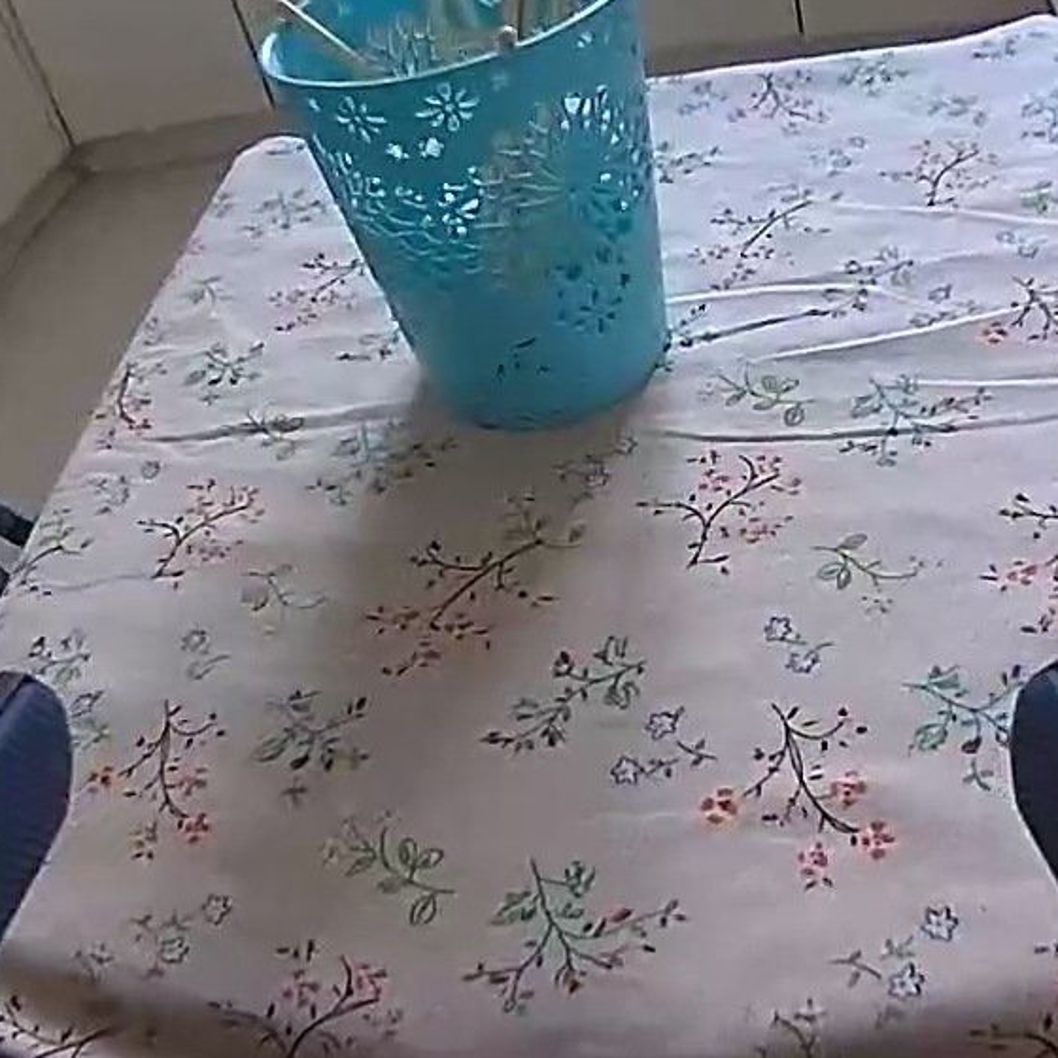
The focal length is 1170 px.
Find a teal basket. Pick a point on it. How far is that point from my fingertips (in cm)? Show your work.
Where the fingertips would meet: pixel (552, 682), depth ~ 12.9 cm
Teal basket: pixel (488, 182), depth ~ 37.1 cm
Ahead = object depth - fingertip depth = 37.1 - 12.9 = 24.2 cm
Right of the fingertips ~ -1.9 cm
Down from the fingertips ~ -9.4 cm
Total distance = sqrt(ahead**2 + right**2 + down**2) = sqrt(24.2**2 + (-1.9)**2 + (-9.4)**2) = 26.0 cm
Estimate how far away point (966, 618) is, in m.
0.33
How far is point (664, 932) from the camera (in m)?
0.28
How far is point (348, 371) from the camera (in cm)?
50.5
